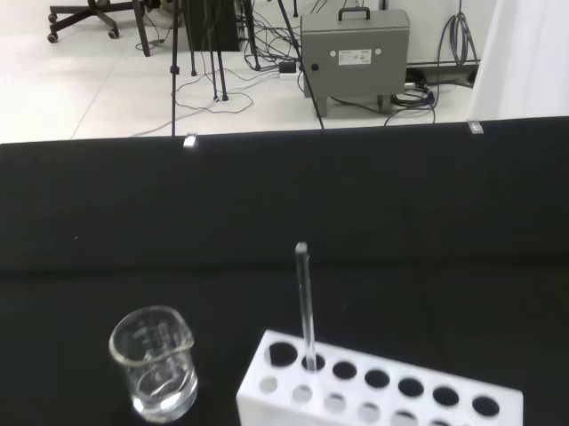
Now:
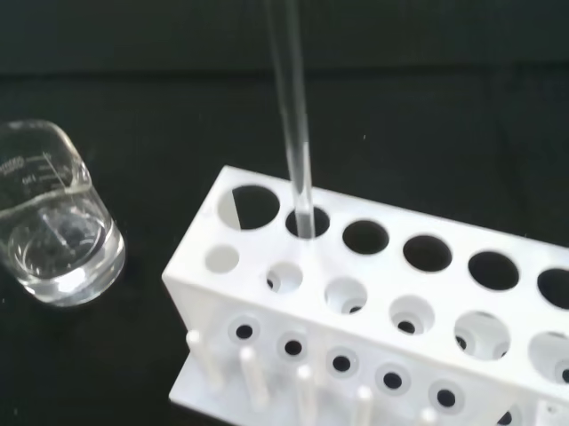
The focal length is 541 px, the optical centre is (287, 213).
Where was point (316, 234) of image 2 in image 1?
[317, 370]
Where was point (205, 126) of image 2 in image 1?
[242, 301]
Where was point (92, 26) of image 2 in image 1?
[162, 233]
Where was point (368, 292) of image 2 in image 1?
[347, 401]
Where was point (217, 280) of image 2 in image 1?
[267, 397]
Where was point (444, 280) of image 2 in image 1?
[386, 393]
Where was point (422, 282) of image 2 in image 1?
[374, 394]
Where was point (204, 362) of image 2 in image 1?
out of view
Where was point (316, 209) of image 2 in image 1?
[317, 356]
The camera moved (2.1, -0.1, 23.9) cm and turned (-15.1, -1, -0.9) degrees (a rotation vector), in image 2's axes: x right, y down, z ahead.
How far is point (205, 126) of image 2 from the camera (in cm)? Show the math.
Same point in image 1: (242, 301)
Lens distortion: small
Without the rotation = (242, 301) rotated by (15.1, 1, 0.9) degrees = (252, 157)
Shift in x = 252 - 205 = 47 px
Pixels from centre = 252 - 287 = -35 px
Depth = (focal length · move right - pixels from centre · move ahead) / shift = (541 · 2.1 - (-35) · 23.9) / 47 = (1136.1 - (-836.5)) / 47 = 1972.6 / 47 = 42.0 cm
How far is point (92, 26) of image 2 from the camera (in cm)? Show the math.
Same point in image 1: (162, 233)
Lens distortion: small
Without the rotation = (162, 233) rotated by (15.1, 1, 0.9) degrees = (170, 87)
Shift in x = 170 - 92 = 78 px
Pixels from centre = 170 - 287 = -117 px
Depth = (focal length · move right - pixels from centre · move ahead) / shift = (541 · 2.1 - (-117) · 23.9) / 78 = (1136.1 - (-2796.3)) / 78 = 3932.4 / 78 = 50.4 cm
